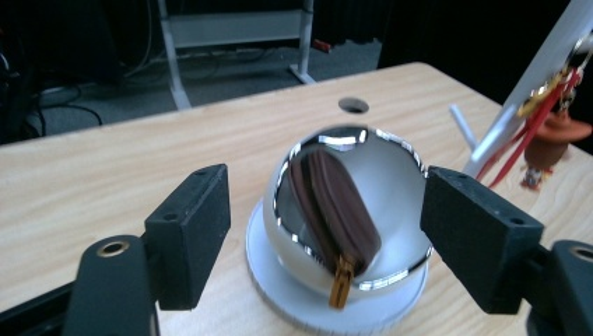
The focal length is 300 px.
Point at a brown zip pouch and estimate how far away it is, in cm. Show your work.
Location: (340, 227)
Opposite edges: (314, 149), (356, 274)
Size in the image = √((356 - 314)² + (274 - 149)²) = 132 px
Actual size ≈ 8.6 cm
Distance = focal length · actual size / size in the image = 300 · 8.6 / 132 = 19.5 cm
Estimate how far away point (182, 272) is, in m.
0.068
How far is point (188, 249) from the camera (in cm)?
6.8
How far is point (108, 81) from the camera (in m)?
1.423
